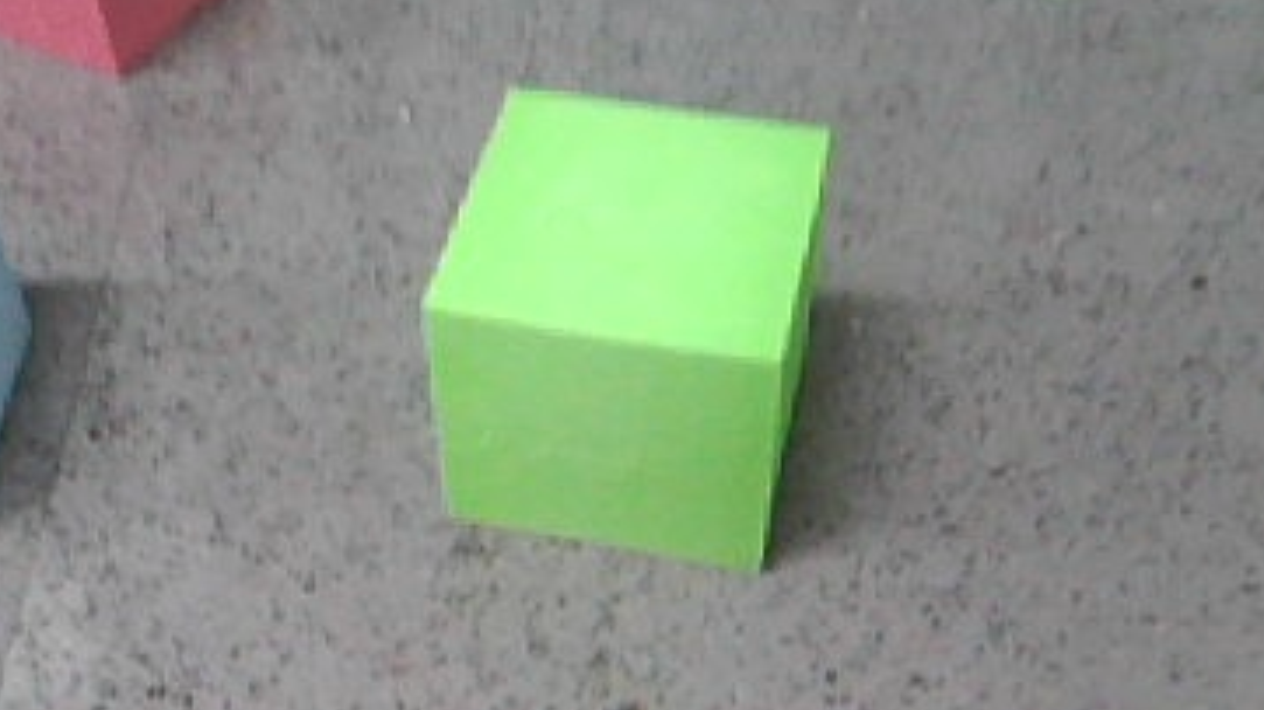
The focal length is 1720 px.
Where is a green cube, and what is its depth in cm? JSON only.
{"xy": [624, 281], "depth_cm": 29.1}
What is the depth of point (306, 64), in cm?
42.7
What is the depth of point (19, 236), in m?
0.39
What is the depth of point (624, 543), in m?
0.33
